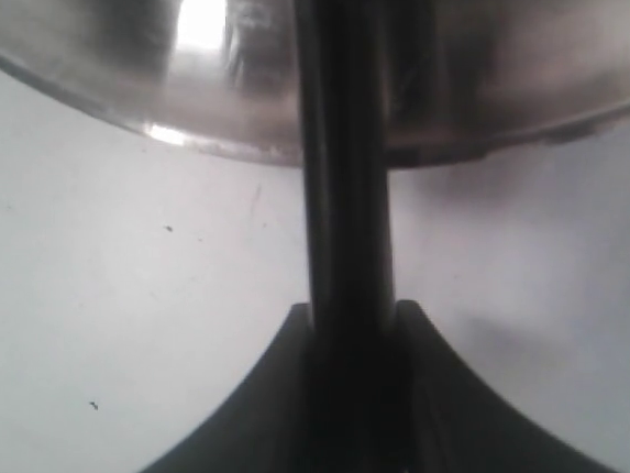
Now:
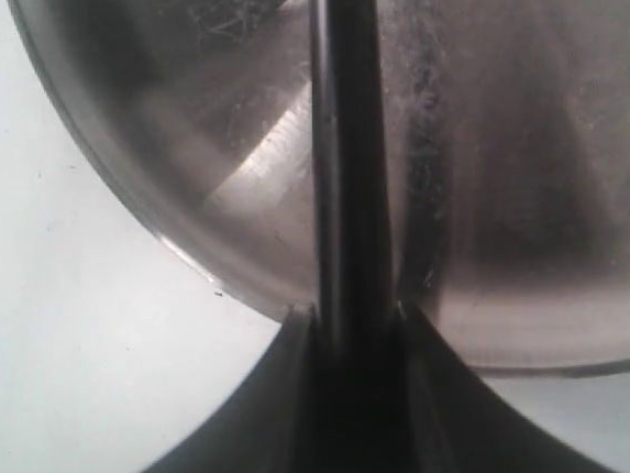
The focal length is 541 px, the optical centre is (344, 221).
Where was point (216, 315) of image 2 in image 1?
[109, 149]
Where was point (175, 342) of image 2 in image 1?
[70, 193]
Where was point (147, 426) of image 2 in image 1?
[68, 298]
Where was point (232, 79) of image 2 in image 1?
out of view
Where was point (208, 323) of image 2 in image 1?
[102, 162]
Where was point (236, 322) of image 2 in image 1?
[137, 155]
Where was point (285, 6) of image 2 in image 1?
out of view
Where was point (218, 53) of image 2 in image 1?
out of view
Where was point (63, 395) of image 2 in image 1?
out of view
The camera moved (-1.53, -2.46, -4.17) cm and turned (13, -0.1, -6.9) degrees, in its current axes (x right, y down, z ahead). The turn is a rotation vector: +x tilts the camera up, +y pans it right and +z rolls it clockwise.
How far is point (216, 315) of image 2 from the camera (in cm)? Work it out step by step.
Same point in image 1: (109, 149)
Lens distortion: small
With the camera's turn undone = (109, 149) rotated by (-13, 0.1, 6.9) degrees = (115, 245)
Parallax in x = 115 - 216 = -101 px
Pixels from centre = 115 - 344 = -229 px
Depth = (focal length · move right - pixels from centre · move ahead) / parallax = (541 · (-1.53) - (-229) · (-4.17)) / (-101) = (-827.73 - 954.93) / (-101) = -1782.66 / (-101) = 17.7 cm
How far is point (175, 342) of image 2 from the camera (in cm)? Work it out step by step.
Same point in image 1: (70, 193)
Lens distortion: small
With the camera's turn undone = (70, 193) rotated by (-13, 0.1, 6.9) degrees = (67, 283)
Parallax in x = 67 - 175 = -108 px
Pixels from centre = 67 - 344 = -277 px
Depth = (focal length · move right - pixels from centre · move ahead) / parallax = (541 · (-1.53) - (-277) · (-4.17)) / (-108) = (-827.73 - 1155.09) / (-108) = -1982.82 / (-108) = 18.4 cm
